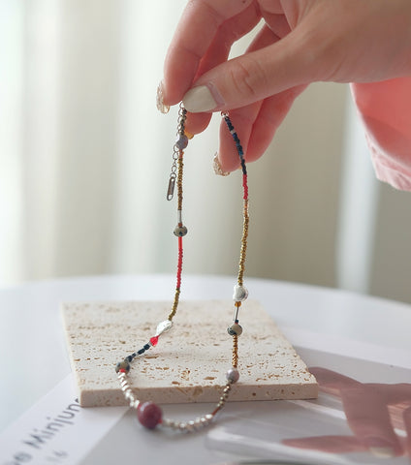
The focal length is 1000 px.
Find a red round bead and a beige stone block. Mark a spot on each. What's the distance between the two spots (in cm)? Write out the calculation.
Red round bead: pixel (149, 415), depth ≈ 45.8 cm
Beige stone block: pixel (180, 353), depth ≈ 52.9 cm
Offset across the image ≈ 2.3 cm
Depth offset = 52.9 - 45.8 = 7.1 cm
Straight-line distance = sqrt(offset across the image^2 + depth offset^2) = sqrt(2.3^2 + 7.1^2) = 7.5 cm
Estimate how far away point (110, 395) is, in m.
0.481
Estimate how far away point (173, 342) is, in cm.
54.5
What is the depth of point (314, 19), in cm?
49.5
